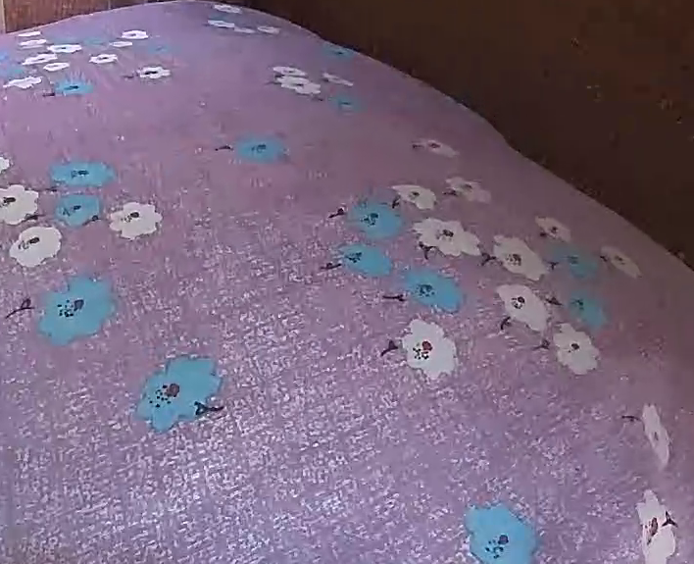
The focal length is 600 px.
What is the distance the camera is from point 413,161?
284 millimetres

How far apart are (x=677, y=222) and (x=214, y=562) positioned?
12.94 inches

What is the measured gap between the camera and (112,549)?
0.348 ft

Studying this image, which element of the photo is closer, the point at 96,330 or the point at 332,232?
the point at 96,330

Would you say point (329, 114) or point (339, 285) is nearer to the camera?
point (339, 285)

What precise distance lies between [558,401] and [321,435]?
0.245ft

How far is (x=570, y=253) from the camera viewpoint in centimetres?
24.6

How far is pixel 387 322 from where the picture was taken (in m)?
0.182

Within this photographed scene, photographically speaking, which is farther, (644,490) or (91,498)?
(644,490)

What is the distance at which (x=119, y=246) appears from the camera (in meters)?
0.188

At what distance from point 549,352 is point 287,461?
9.8 cm

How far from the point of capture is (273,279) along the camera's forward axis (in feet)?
0.617

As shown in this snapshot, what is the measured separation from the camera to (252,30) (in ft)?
1.464

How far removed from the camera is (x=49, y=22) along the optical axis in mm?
458

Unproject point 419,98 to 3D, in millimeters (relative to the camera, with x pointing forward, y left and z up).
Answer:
(378, -50, 119)

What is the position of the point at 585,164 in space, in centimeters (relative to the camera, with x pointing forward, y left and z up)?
(36.5, -15.5, 8.2)

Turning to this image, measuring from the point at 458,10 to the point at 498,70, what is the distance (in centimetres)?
5.6

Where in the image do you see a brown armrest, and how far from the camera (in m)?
[604, 2], 0.328 m
